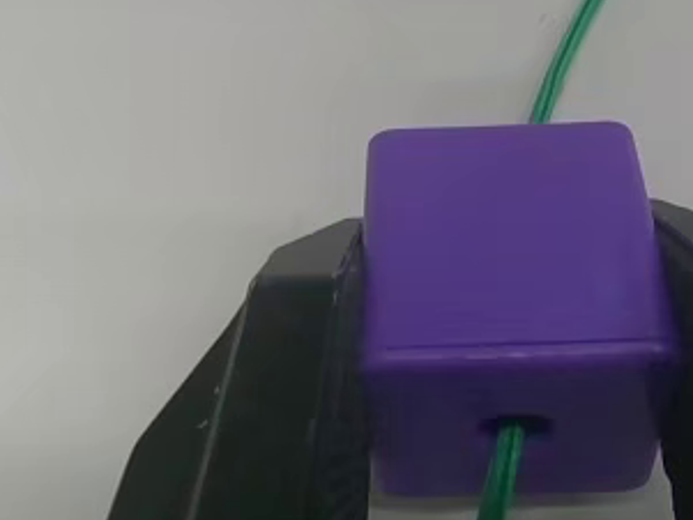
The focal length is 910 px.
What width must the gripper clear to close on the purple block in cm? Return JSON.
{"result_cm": 2.7}
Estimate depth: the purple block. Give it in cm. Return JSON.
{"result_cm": 8.2}
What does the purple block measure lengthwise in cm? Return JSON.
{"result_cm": 3.8}
